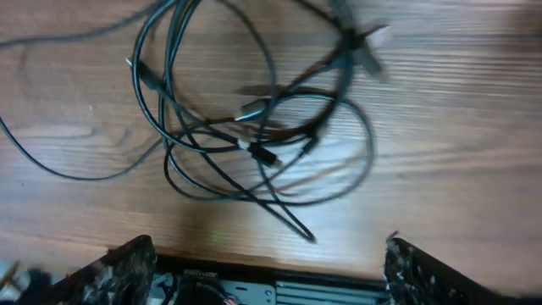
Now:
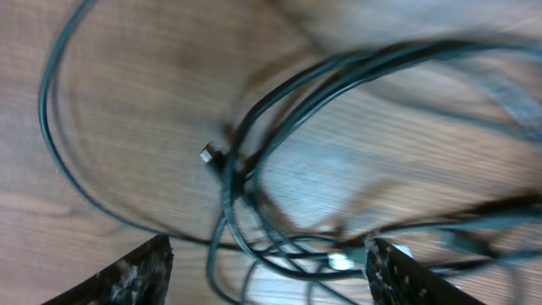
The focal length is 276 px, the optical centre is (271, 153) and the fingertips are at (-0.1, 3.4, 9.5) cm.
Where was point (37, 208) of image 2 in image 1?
[73, 133]
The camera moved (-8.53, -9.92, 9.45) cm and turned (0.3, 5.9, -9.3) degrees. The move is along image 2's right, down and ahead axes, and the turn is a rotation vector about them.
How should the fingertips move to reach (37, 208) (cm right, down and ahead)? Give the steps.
Match in image 1: (73, 133)
Lens distortion: small
Without the rotation = (73, 133) rotated by (-0.3, -5.9, 9.3) degrees = (33, 96)
Parallax in y = 96 − 208 = -112 px
Pixels from centre = 96 − 153 = -57 px
Depth = (focal length × move down − pixels from centre × move ahead) ÷ parallax = (276 × (-9.92) − (-57) × 9.45) ÷ (-112) = (-2737.92 − (-538.65)) ÷ (-112) = -2199.27 ÷ (-112) = 19.6 cm
Right of the camera ≈ -16.9 cm
Down from the camera ≈ 4.0 cm
From the fingertips = (right, down, depth) − fingertips = (-16.9, 4.0, 19.6) − (-0.1, 3.4, 9.5) = (-16.8, 0.6, 10.1) cm
Would closing now pinch that exact spot? no
